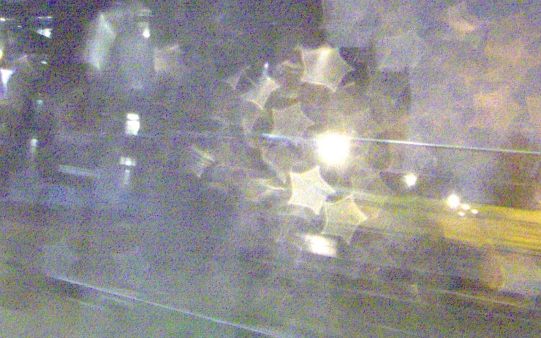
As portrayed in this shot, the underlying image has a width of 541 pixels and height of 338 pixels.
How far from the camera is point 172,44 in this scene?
2129 mm

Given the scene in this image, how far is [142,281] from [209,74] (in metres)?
8.17

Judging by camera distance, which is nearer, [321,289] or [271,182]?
[321,289]

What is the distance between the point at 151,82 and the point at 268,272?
4027 cm

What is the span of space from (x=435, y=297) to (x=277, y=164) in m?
4.41

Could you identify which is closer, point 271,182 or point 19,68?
point 271,182

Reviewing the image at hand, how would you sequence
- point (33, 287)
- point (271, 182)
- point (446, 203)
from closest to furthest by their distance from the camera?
1. point (33, 287)
2. point (446, 203)
3. point (271, 182)

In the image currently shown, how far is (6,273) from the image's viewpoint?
9332mm

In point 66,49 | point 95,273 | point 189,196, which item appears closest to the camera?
point 189,196

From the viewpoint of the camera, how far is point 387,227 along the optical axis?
13863 millimetres

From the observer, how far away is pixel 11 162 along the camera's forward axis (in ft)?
182

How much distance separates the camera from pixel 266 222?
1459 centimetres

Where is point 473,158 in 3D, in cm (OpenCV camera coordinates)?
(156, -7, 551)

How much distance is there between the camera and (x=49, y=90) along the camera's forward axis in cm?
5451

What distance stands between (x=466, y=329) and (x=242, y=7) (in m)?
7.66

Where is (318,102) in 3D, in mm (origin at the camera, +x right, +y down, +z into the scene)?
(953, -1333, 13940)

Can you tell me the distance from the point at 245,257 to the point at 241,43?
1270 cm

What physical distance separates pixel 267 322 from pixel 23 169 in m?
54.8

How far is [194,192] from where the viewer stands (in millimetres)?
2151

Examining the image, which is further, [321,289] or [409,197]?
[409,197]

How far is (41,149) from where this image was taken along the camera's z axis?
2140 inches

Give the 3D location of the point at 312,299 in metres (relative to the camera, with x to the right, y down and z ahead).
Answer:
(0.58, 1.85, 9.69)

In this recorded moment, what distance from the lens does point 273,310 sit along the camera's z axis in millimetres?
8213
